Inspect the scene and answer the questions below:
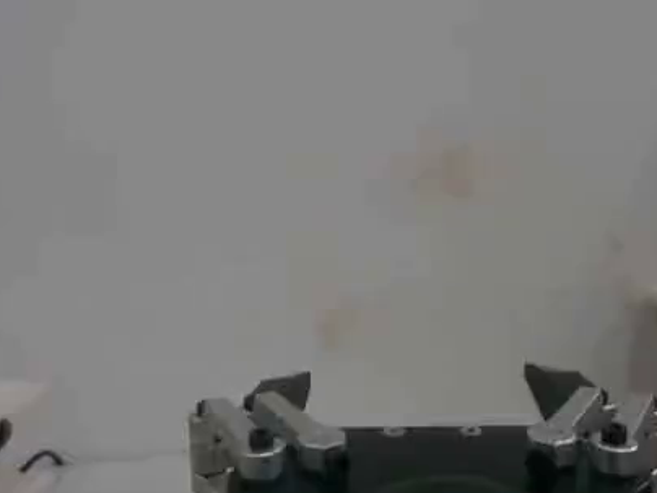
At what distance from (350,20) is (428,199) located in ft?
0.793

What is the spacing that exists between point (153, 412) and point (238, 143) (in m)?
0.354

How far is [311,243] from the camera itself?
0.674 m

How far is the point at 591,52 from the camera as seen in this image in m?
0.642

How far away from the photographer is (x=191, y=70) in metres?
0.675

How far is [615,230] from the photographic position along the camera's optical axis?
0.645 meters

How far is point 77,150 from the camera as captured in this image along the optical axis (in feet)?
2.258

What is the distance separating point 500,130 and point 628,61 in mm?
192

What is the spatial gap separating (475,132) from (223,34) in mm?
334

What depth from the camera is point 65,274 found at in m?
0.695

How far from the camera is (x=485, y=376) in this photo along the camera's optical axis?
66.4 centimetres

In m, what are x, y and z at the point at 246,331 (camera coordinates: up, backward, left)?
(-0.106, -0.684, 0.101)

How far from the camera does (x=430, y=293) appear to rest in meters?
0.666

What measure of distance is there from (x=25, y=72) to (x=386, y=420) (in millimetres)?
617

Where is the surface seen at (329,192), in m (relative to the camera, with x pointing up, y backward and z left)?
(0.067, -0.670, -0.003)

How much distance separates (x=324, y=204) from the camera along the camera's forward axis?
0.671 metres

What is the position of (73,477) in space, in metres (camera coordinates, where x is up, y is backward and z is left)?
(-0.273, -0.661, 0.298)

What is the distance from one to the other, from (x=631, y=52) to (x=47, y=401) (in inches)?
33.99
